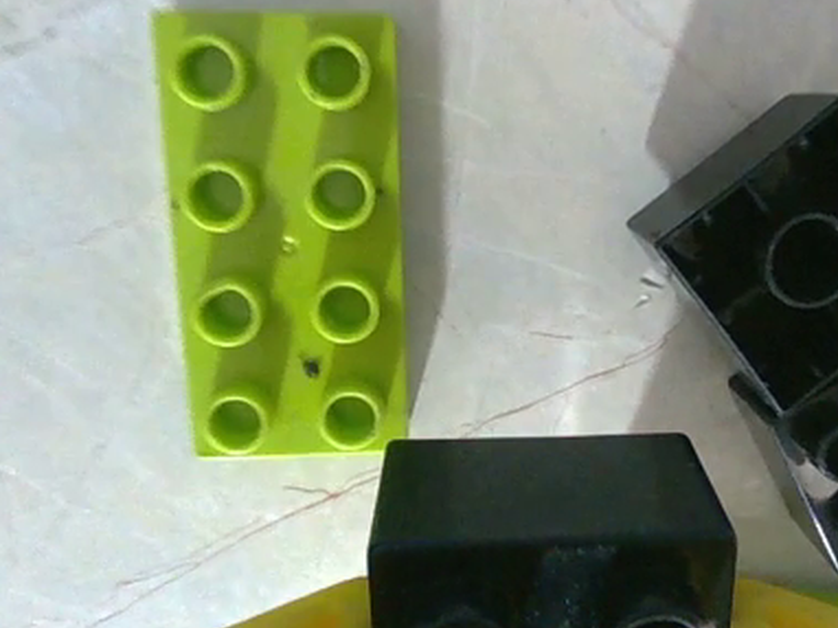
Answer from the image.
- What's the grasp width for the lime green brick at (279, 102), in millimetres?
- 31 millimetres wide.
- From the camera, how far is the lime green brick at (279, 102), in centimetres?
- Maybe 11.5 centimetres.
